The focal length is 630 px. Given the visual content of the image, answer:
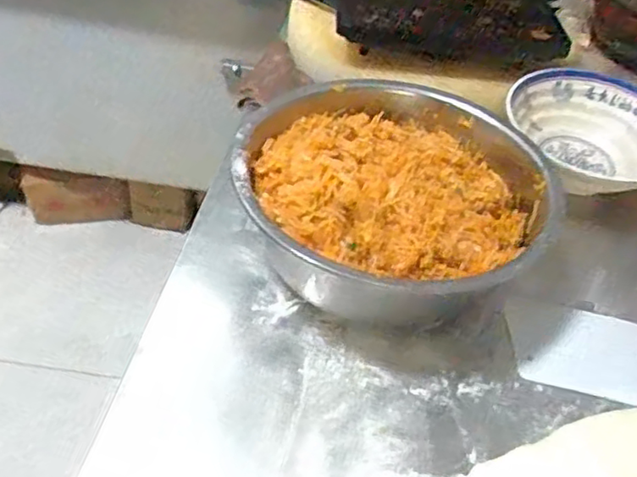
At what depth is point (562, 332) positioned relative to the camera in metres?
0.58

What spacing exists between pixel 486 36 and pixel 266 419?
0.65 m

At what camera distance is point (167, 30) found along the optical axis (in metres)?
1.34

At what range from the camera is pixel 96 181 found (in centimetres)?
171.8

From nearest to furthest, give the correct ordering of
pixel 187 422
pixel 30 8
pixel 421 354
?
pixel 187 422
pixel 421 354
pixel 30 8

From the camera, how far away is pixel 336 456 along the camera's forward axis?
0.47 metres

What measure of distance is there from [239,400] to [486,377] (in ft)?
0.69

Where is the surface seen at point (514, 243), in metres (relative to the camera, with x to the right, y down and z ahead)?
(0.180, 0.004, 0.580)

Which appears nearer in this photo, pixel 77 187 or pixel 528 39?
pixel 528 39

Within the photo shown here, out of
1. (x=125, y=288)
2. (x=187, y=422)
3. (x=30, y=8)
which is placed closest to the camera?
(x=187, y=422)

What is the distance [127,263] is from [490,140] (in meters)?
1.26

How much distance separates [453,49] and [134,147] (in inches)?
35.88

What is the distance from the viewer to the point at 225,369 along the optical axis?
53.0 centimetres

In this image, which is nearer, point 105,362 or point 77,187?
point 105,362

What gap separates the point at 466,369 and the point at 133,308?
1.19 m

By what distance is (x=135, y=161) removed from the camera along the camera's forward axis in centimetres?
159.3

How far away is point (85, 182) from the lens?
1724mm

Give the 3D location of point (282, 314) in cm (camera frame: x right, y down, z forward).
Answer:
(-3.2, 6.8, 57.2)

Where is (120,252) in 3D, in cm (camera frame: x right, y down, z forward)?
(-53.4, 3.8, 171.8)

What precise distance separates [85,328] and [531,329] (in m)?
1.21

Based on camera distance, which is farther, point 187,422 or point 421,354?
point 421,354

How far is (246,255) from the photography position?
620 millimetres

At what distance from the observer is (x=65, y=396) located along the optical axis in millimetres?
1389
